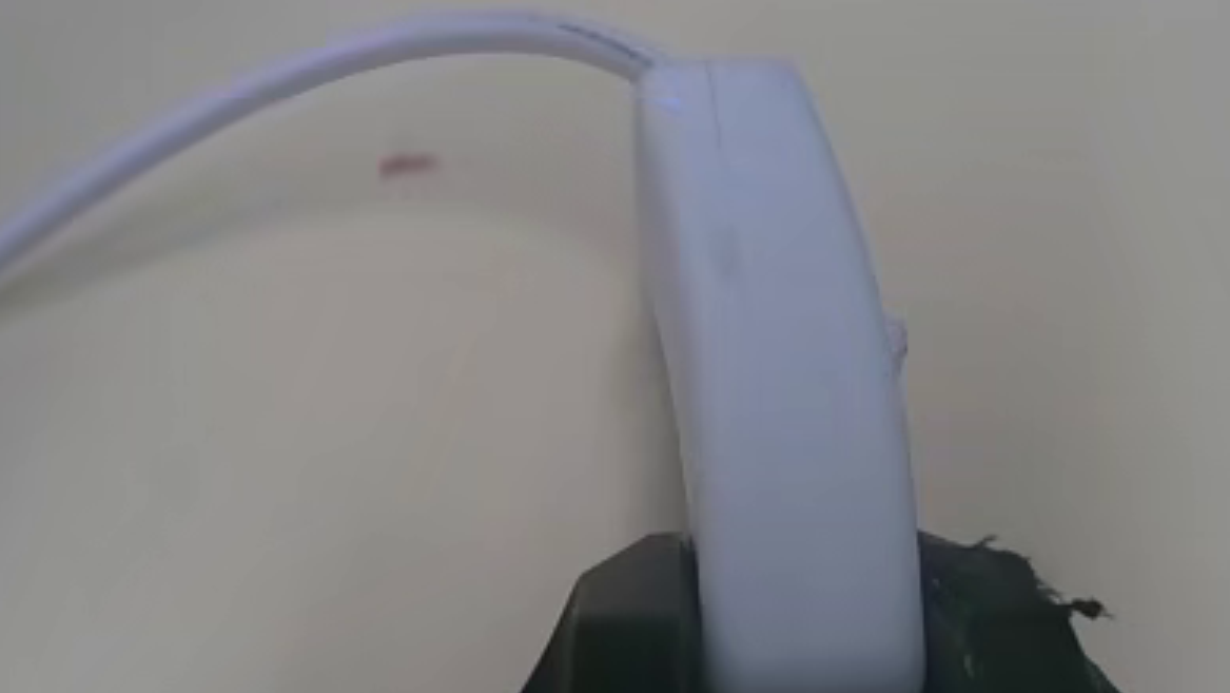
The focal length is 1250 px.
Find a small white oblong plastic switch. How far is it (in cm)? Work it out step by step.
Position in the image: (782, 365)
Endpoints: (680, 438), (902, 404)
Span in the image = √((902 − 680)² + (438 − 404)²) = 225 px
Actual span ≈ 1.4 cm
Depth = focal length × actual span ÷ span in the image = 1250 × 1.4 ÷ 225 = 7.8 cm
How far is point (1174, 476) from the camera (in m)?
0.119
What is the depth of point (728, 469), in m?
0.077
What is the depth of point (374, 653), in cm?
11.7
